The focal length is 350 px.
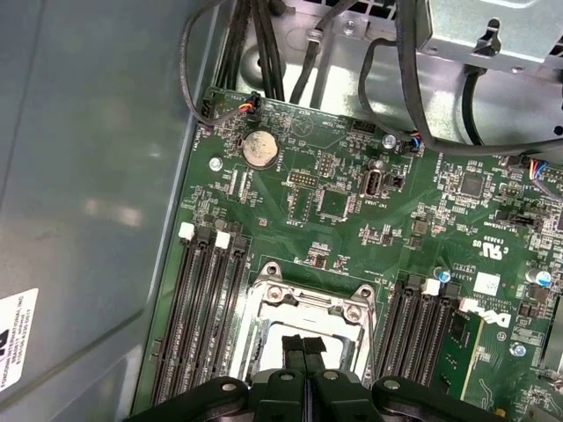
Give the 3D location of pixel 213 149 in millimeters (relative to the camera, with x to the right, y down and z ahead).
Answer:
(-40, -39, 204)

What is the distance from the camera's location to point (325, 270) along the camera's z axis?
0.203m

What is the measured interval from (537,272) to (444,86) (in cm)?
11.9

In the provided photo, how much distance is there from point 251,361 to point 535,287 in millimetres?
168

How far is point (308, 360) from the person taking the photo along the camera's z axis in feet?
0.436

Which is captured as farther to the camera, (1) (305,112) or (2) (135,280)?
(1) (305,112)

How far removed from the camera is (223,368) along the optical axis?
0.675 feet

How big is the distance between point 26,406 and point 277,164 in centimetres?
15.2

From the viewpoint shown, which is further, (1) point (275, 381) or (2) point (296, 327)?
(2) point (296, 327)

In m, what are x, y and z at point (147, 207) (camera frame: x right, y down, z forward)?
(-0.066, -0.004, 0.171)

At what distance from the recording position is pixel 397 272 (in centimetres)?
20.1

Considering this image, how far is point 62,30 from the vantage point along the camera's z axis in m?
0.091

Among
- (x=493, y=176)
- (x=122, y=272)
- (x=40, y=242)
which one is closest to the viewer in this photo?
(x=40, y=242)

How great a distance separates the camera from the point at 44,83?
0.292ft

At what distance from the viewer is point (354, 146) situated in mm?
200

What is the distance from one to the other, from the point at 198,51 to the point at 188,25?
0.022m

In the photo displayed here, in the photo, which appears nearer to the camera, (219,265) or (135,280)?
(135,280)

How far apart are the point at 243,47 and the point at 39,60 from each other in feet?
0.501

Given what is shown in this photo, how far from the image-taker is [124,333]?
7.01 inches

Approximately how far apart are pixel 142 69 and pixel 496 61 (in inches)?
5.20

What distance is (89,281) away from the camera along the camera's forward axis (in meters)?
0.134

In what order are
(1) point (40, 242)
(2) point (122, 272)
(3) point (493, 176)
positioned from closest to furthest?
(1) point (40, 242)
(2) point (122, 272)
(3) point (493, 176)

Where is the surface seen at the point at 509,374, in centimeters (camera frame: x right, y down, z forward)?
(13.2, 9.2, 19.9)
